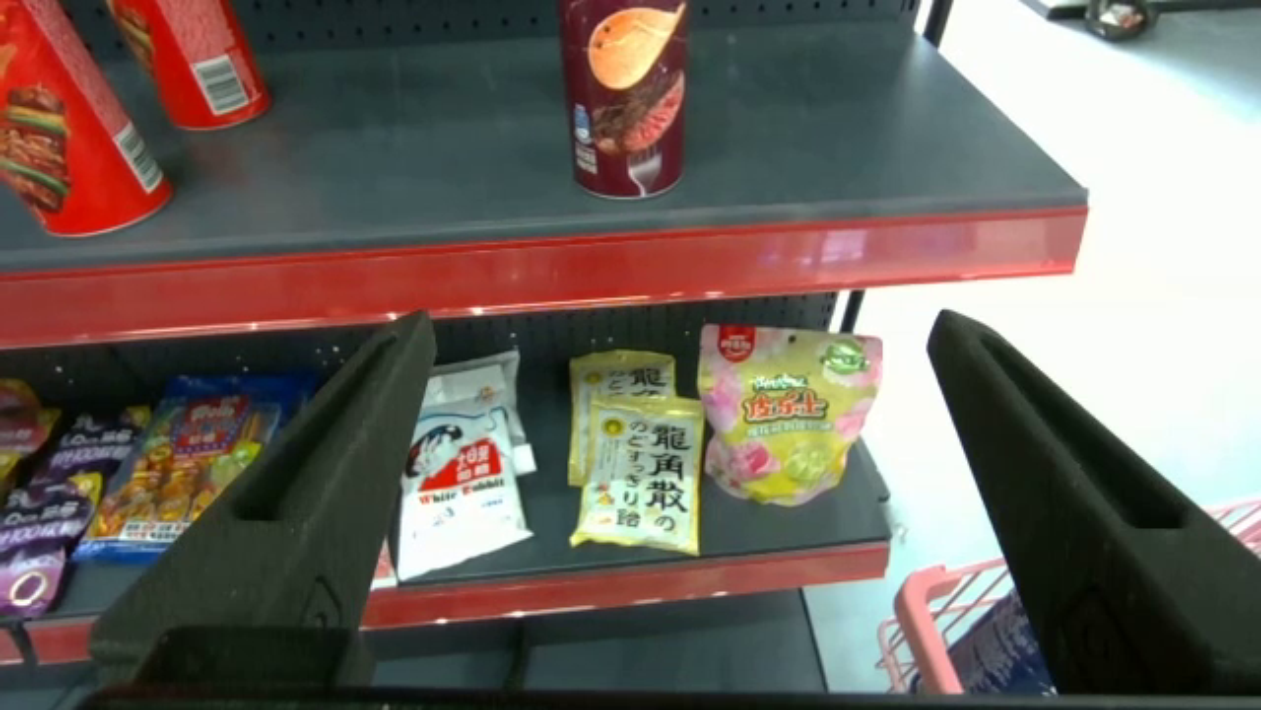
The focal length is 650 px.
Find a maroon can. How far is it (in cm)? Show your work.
Location: (627, 95)
Opposite edges: (568, 99), (684, 99)
Size in pixels = 684 - 568 = 116 px
Physical size: about 6.2 cm
Depth = focal length * physical size / size in pixels = 650 * 6.2 / 116 = 34.7 cm
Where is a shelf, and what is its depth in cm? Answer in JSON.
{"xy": [592, 257], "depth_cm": 35.7}
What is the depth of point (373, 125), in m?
0.455
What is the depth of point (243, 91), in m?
0.447
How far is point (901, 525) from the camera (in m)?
1.271
